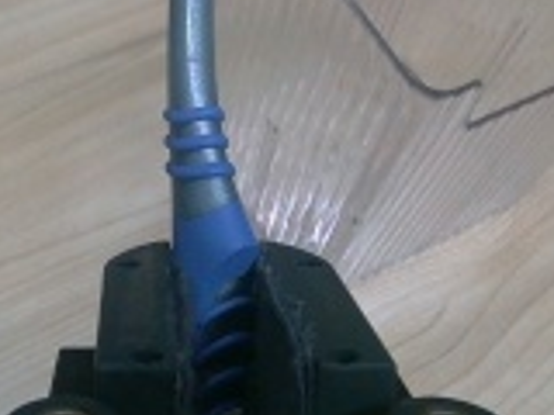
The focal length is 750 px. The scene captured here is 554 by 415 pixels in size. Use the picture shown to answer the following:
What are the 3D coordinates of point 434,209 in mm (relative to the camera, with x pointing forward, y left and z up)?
(244, -47, -1)

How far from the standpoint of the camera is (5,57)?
0.957 feet

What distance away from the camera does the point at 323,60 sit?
19.6 centimetres

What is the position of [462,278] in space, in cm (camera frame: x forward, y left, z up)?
(27.6, -6.3, -2.5)

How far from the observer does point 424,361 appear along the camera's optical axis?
254 millimetres

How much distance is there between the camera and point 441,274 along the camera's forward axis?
274mm

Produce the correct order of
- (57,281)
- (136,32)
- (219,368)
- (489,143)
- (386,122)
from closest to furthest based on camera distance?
(219,368), (386,122), (489,143), (57,281), (136,32)

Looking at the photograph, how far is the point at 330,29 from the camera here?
187 millimetres

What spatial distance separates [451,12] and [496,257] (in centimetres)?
9.5

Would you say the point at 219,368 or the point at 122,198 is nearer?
the point at 219,368

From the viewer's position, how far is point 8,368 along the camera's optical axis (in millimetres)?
221

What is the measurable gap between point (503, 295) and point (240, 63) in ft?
0.405

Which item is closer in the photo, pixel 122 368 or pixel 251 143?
pixel 122 368

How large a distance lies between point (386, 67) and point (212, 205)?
88 mm

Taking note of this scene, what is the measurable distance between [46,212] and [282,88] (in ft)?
0.314

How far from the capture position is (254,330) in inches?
3.94

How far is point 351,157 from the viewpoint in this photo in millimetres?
203

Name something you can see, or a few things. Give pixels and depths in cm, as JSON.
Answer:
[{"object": "utensil", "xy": [202, 129], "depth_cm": 10.1}]
